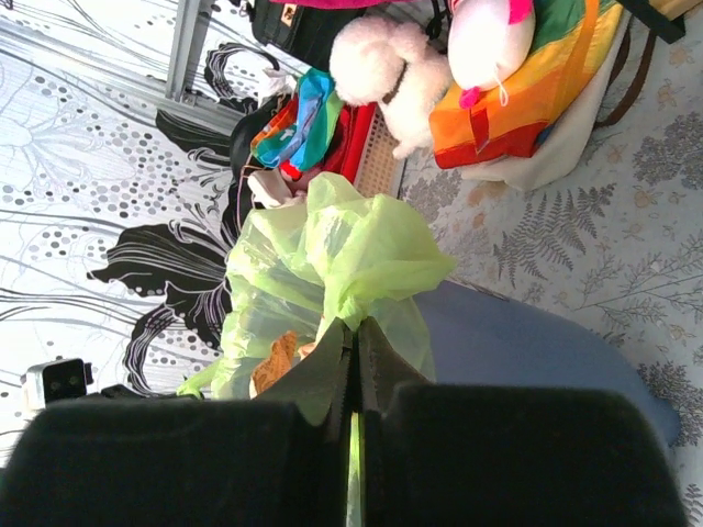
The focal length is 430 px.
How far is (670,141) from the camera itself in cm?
36.0

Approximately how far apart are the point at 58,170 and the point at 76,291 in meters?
0.238

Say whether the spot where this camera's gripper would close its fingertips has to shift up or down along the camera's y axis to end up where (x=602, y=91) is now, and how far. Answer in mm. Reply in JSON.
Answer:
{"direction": "up", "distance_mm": 192}

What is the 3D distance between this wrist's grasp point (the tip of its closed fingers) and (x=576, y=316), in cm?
33.1

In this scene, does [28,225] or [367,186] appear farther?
[28,225]

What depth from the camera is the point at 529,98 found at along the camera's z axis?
446 mm

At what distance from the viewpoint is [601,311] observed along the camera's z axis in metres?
0.381

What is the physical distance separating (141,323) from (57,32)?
570 mm

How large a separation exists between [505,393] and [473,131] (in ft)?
1.765

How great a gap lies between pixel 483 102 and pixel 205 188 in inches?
25.76

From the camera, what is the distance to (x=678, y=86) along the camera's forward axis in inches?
14.32

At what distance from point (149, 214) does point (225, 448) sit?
3.134 feet

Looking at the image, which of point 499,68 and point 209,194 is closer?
point 499,68

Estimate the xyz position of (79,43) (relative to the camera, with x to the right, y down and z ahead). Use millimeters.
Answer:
(-528, -437, 813)

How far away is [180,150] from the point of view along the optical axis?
37.02 inches

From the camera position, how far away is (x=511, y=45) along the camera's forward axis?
463mm

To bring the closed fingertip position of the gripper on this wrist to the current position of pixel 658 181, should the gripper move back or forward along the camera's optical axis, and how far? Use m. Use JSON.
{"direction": "forward", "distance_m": 0.212}

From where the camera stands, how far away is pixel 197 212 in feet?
3.067

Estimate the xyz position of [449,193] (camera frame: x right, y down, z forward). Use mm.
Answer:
(146, -114, 642)

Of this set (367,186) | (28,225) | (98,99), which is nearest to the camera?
(367,186)

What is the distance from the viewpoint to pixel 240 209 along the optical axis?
844mm

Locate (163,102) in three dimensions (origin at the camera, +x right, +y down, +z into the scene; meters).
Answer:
(-0.413, -0.363, 0.919)

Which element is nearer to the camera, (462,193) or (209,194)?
(462,193)

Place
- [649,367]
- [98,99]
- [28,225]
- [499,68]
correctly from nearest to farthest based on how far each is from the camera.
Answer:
1. [649,367]
2. [499,68]
3. [28,225]
4. [98,99]

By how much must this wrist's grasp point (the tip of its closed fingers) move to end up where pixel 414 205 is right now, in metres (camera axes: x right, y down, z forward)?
(0.105, -0.127, 0.576)

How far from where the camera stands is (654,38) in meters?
0.391

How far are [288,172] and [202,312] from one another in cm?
35.6
